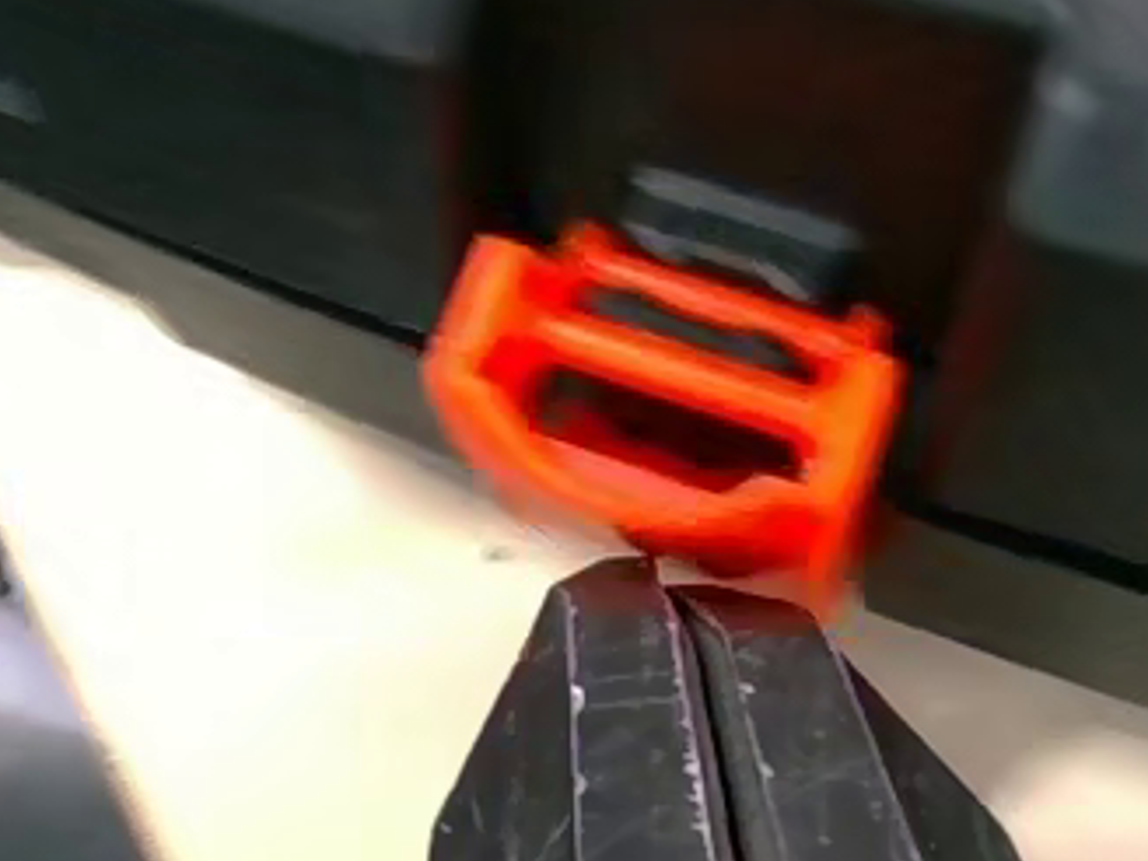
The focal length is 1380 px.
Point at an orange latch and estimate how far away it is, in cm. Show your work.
Location: (673, 397)
Endpoints: (435, 331), (878, 473)
Size in pixels = √((878 - 435)² + (473 - 331)²) = 465 px
True size ≈ 2.7 cm
Depth = focal length × true size / size in pixels = 1380 × 2.7 / 465 = 8.0 cm
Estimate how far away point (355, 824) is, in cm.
13.6
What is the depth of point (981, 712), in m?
0.12
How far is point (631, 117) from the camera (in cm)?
8.3
